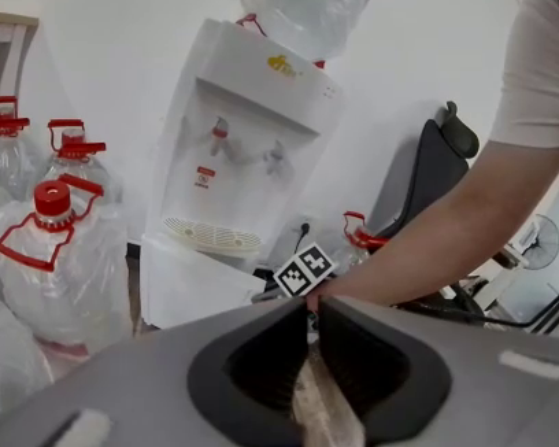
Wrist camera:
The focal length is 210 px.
- the spot at (230, 177) depth (from camera): 0.416 m
- foreground pick, the spot at (206, 294) vs the black chair at (425, 172): the spot at (206, 294)
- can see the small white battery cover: no
- nearer the camera, the spot at (400, 176) or the spot at (399, 85): the spot at (399, 85)
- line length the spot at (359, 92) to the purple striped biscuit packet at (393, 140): not visible
